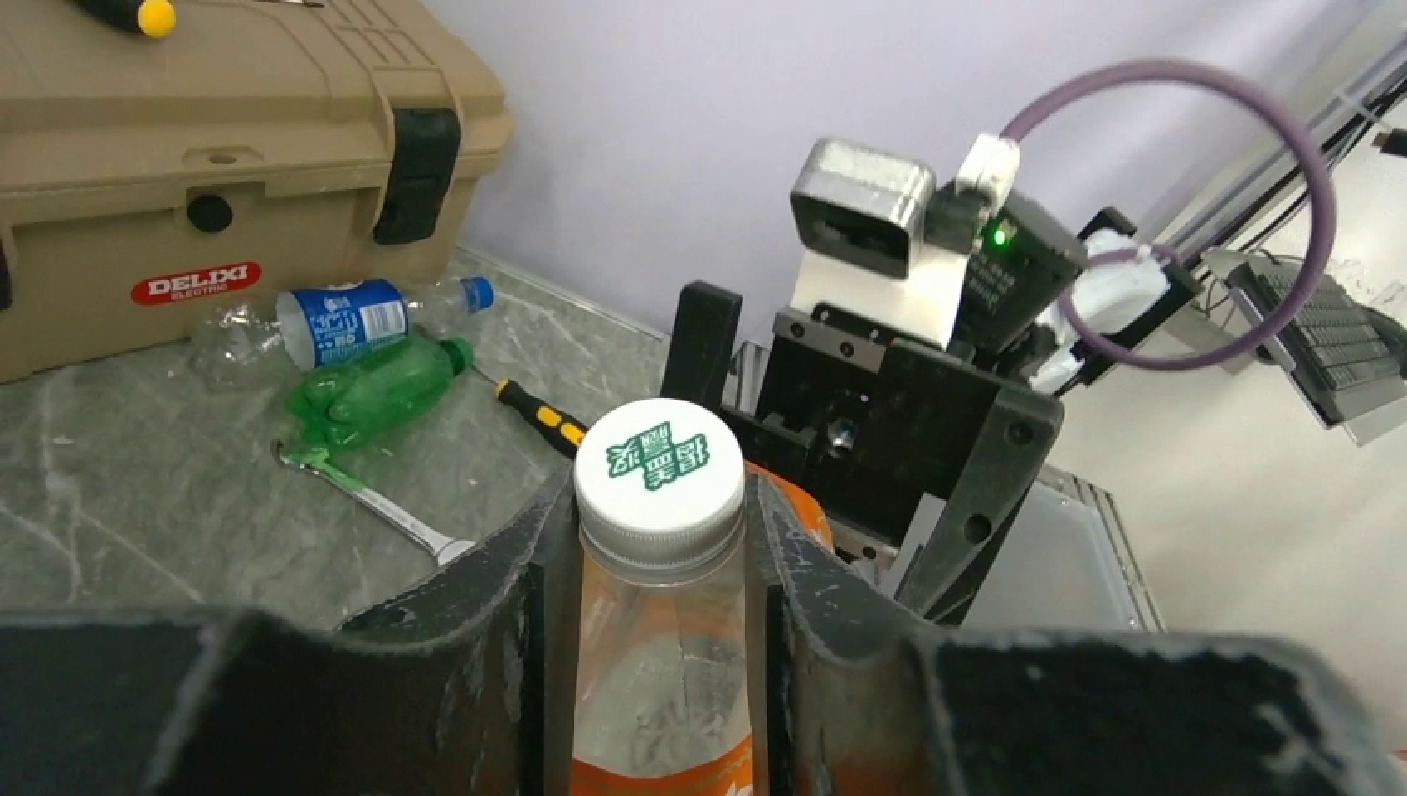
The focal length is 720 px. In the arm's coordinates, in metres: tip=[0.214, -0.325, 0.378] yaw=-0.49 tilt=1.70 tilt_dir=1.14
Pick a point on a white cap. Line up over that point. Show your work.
White cap: pixel (659, 466)
Going straight down, the gripper lands: below the picture
Gap right in the picture ≈ -0.009 m
Gap up in the picture ≈ -0.014 m, ignoring height (the point only appears above the landing spot because of the viewpoint)
Picture right, in the arm's axes = (cos(yaw), sin(yaw)) = (cos(-0.49), sin(-0.49)) = (0.882, -0.471)
Picture up, in the arm's axes = (-sin(yaw), cos(yaw)) = (0.471, 0.882)
Move = gap right × picture right + gap up × picture up = -0.009 × (0.882, -0.471) + (-0.014) × (0.471, 0.882) = (-0.015, -0.008) m
Goal = tip + move = (0.214, -0.325) + (-0.015, -0.008) = (0.199, -0.333) m
Distance to move = √((-0.015)² + (-0.008)²) = 0.017 m
Lined up before the move (within 0.02 m)? 0.017 < 0.02, so yes
